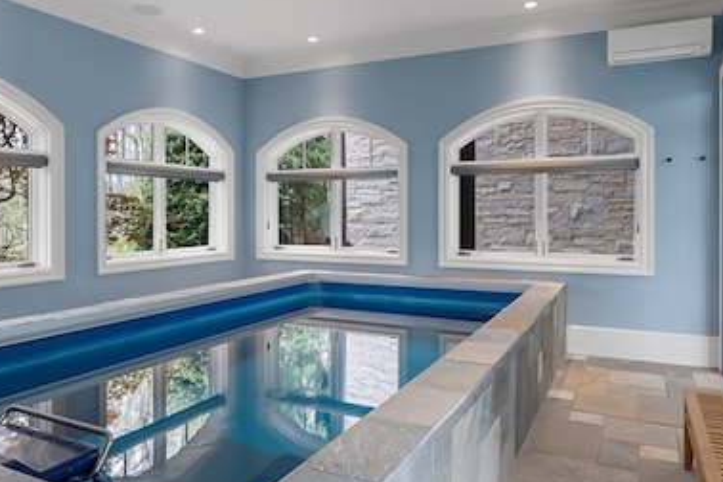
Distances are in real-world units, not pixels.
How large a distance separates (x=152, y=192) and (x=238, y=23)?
75.3 inches

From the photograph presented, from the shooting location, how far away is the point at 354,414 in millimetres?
2955

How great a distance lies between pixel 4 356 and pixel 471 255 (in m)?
4.07

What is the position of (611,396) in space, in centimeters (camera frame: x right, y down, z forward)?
(165, 103, 385)

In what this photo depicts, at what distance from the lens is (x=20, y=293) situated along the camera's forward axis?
4216 millimetres

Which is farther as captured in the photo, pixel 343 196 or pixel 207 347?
pixel 343 196

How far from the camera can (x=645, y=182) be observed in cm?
484

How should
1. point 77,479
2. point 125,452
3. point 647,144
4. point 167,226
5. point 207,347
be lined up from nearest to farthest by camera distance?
point 77,479 → point 125,452 → point 207,347 → point 647,144 → point 167,226

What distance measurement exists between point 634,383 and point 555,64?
2.80 m

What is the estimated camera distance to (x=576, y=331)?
5.11 metres

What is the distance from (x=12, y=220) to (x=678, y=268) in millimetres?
5471

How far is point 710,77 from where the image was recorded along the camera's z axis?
459 cm

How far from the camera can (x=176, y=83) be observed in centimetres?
556

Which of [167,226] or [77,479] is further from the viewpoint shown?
[167,226]

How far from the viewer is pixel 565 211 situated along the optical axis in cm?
530

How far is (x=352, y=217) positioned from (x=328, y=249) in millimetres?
469

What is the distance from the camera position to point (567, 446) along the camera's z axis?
301 centimetres

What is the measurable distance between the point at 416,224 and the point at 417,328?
1.53m

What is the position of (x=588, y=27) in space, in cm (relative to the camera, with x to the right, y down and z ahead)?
(200, -190, 492)

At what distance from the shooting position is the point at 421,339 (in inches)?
165

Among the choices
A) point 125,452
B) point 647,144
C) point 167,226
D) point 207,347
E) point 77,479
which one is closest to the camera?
point 77,479

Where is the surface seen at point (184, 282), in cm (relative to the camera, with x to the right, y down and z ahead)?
(-185, 42, 578)

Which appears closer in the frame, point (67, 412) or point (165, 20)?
point (67, 412)
